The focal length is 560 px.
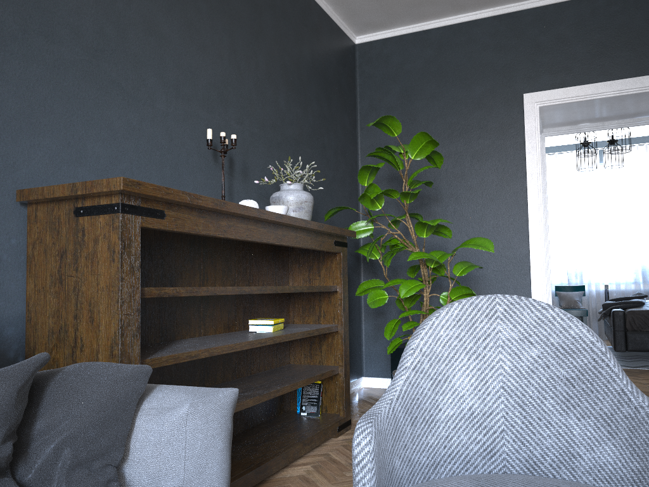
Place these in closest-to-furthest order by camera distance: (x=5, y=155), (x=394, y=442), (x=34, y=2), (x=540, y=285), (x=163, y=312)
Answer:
(x=394, y=442)
(x=5, y=155)
(x=34, y=2)
(x=163, y=312)
(x=540, y=285)

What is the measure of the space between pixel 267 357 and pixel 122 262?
1638 millimetres

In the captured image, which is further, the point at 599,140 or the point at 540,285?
the point at 599,140

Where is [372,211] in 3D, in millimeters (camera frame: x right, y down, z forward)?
(411, -347, 4763)

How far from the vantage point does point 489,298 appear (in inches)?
53.7

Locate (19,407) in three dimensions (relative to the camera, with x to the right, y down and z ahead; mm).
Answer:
(-574, 292, 1060)

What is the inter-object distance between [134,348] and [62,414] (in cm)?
57

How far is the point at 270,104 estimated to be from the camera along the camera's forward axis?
3460mm

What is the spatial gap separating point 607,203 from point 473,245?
6027mm

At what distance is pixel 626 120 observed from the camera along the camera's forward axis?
15.8 feet

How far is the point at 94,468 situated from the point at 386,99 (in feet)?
13.6

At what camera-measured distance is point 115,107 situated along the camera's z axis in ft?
7.46

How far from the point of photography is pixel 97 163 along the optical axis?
2174 millimetres

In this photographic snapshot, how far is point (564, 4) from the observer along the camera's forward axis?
13.9ft

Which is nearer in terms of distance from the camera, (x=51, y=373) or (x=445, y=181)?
(x=51, y=373)

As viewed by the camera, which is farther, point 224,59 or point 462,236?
point 462,236

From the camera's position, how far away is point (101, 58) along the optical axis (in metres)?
2.21

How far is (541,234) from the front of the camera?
419 cm

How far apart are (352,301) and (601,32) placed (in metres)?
2.74

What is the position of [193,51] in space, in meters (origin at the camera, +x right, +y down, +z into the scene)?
(-0.64, -0.99, 2.76)

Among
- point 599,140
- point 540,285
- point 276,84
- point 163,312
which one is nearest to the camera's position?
point 163,312

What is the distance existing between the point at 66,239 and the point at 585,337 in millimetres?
1511

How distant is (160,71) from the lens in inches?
99.6
